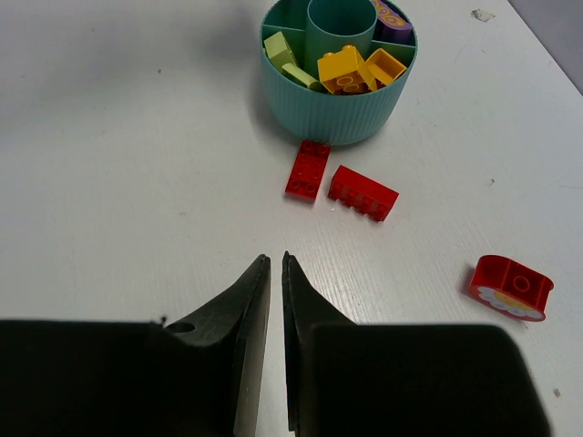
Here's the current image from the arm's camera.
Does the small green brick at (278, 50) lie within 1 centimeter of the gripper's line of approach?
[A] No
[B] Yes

A

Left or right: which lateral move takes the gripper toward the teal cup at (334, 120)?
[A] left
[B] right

B

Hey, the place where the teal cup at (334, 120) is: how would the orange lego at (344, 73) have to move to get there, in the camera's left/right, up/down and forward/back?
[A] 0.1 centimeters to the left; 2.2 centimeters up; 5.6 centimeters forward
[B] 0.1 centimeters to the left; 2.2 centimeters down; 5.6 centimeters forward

B

